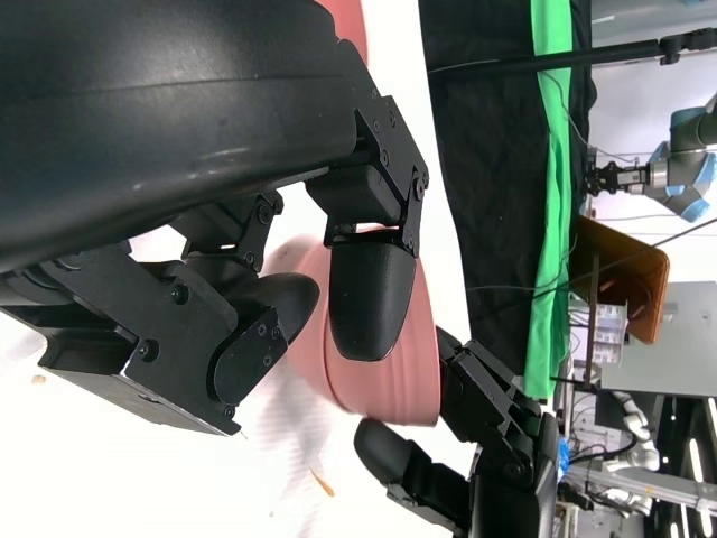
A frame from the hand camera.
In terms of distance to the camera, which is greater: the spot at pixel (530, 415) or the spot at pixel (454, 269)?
The spot at pixel (454, 269)
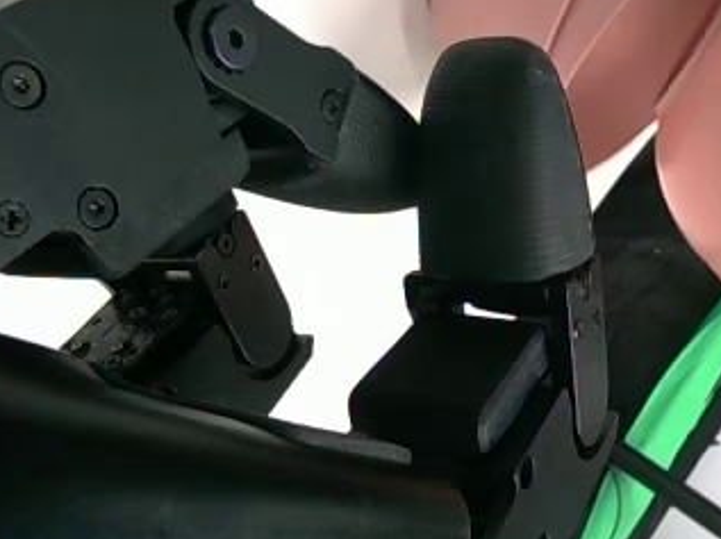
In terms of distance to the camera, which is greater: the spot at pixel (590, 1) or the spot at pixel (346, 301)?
The spot at pixel (346, 301)
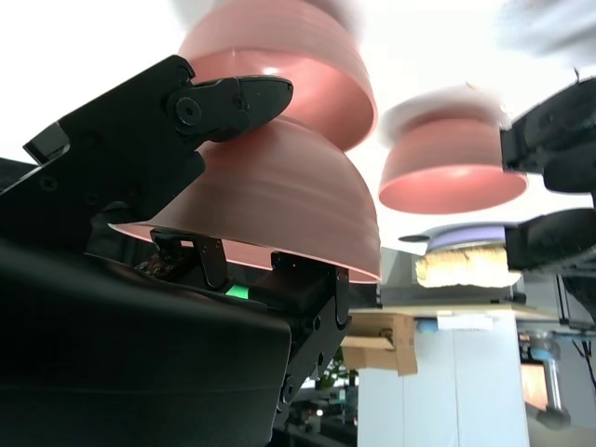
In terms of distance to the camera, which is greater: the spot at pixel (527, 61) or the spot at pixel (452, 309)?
The spot at pixel (452, 309)
